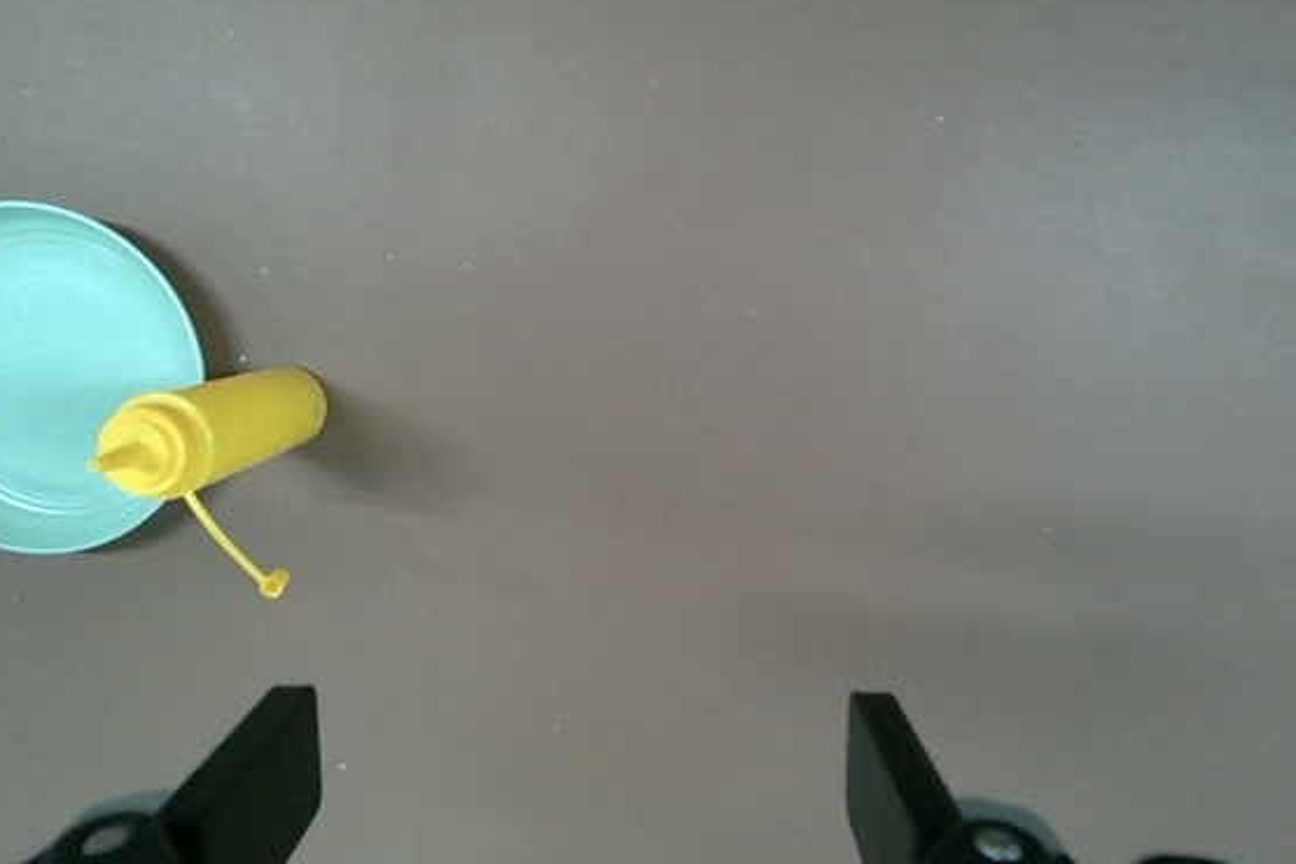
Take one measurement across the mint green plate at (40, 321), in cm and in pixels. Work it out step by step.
Real span ~ 19.6 cm
Edge pixels: (50, 206), (50, 552)
Span in the image = 552 - 206 = 346 px
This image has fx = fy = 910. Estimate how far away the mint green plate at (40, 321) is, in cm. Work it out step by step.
Distance from the camera = focal length * real span / span in the image = 910 * 19.6 / 346 = 51.5 cm
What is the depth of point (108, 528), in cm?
50.9
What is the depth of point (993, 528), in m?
0.522
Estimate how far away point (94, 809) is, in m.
0.559
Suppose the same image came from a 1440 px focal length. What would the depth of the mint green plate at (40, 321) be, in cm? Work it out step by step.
Distance from the camera = focal length * real span / span in the image = 1440 * 19.6 / 346 = 81.6 cm
